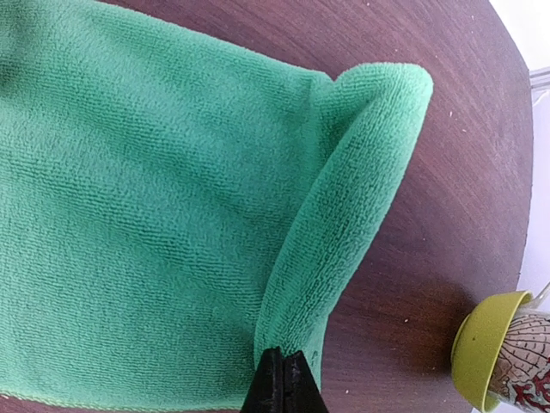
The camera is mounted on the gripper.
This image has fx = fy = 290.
Q1. What distance separates the surface at x=193, y=234 from the camera?
Options: 10.2 centimetres | 16.4 centimetres
A1. 10.2 centimetres

Q2. Distance from the surface at x=365, y=301 to the surface at x=529, y=200?
Options: 336.0 centimetres | 71.1 centimetres | 154.5 centimetres | 32.7 centimetres
A2. 32.7 centimetres

Q3. what depth is the surface at x=130, y=256 at
Options: 19.9 centimetres | 9.3 centimetres
A3. 9.3 centimetres

Q4. Camera distance of the surface at x=443, y=73?
Options: 27.5 centimetres | 19.2 centimetres
A4. 19.2 centimetres

